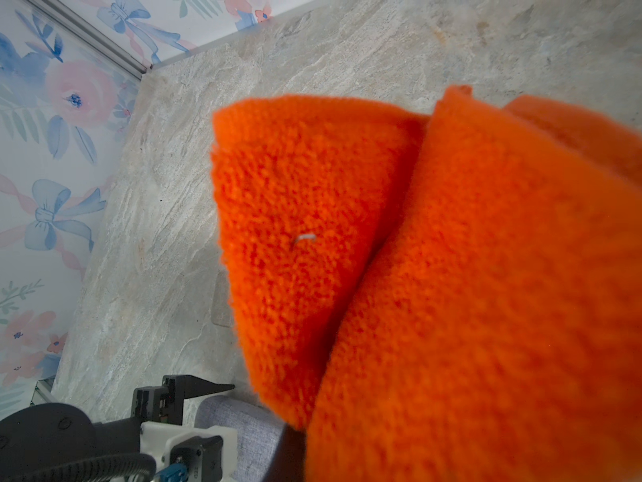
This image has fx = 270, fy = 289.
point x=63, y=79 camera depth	24.1 inches.
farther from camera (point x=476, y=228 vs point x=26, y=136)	Point x=26, y=136.
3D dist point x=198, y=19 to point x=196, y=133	8.9 inches.
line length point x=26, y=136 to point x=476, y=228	33.3 inches.
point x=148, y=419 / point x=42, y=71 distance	28.7 inches.
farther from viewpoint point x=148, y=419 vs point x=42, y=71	Point x=42, y=71.
